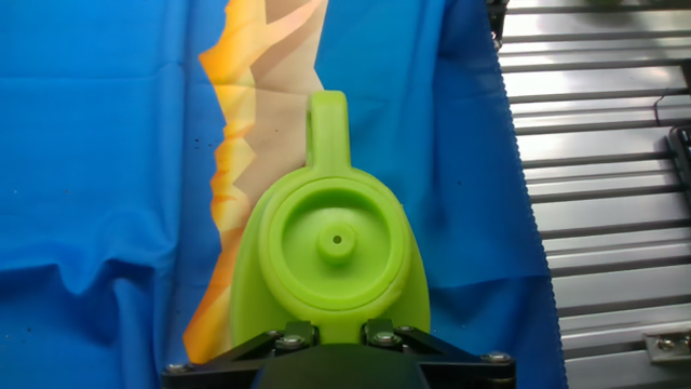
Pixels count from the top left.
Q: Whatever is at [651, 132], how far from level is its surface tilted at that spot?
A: 0 deg
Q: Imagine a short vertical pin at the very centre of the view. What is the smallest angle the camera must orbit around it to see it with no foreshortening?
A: 72 deg
